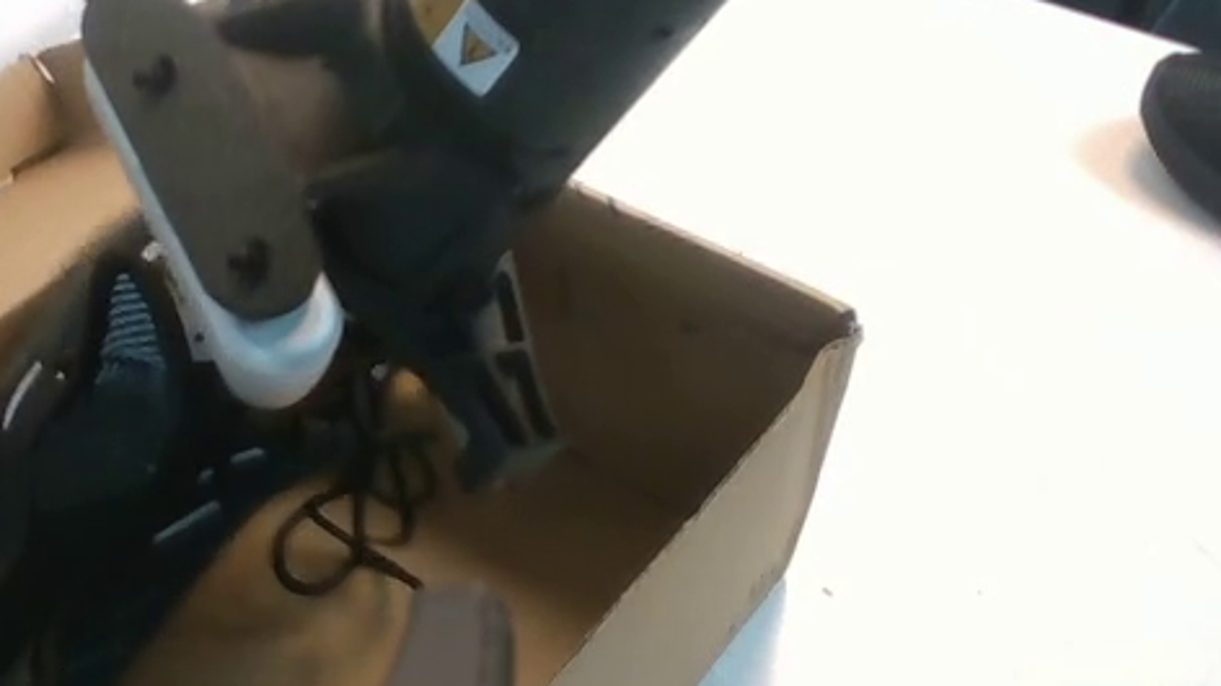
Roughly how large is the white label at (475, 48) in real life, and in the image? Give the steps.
Actual size: about 1.5 cm
Edge pixels: (448, 21), (501, 74)
Apparent size = sqrt((501 - 448)^2 + (74 - 21)^2) = 75 px
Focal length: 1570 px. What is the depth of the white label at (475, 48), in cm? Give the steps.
Depth = focal length * actual size / apparent size = 1570 * 1.5 / 75 = 31.4 cm
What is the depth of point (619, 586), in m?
0.56
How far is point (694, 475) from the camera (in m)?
0.56
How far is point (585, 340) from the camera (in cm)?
55.7
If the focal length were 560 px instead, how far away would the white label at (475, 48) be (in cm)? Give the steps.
Depth = focal length * actual size / apparent size = 560 * 1.5 / 75 = 11.2 cm
